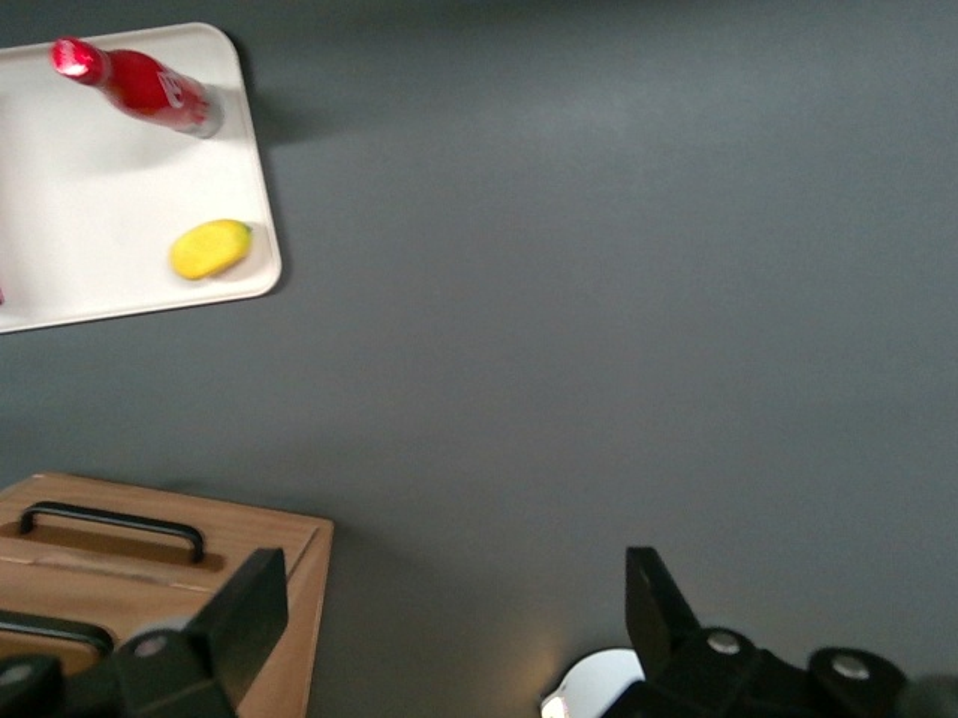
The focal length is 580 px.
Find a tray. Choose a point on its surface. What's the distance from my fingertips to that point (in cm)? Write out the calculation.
Where the fingertips would meet: pixel (449, 558), depth ≈ 15.5 cm
Tray: pixel (92, 193), depth ≈ 58.0 cm
Ahead = object depth − fingertip depth = 58.0 − 15.5 = 42.5 cm
Right of the fingertips ≈ -39.0 cm
Down from the fingertips ≈ -22.2 cm
Straight-line distance = √(ahead² + right² + down²) = √(42.5² + (-39.0)² + (-22.2)²) = 61.8 cm
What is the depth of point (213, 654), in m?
0.106
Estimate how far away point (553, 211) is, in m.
0.603
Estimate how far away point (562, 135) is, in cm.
58.7
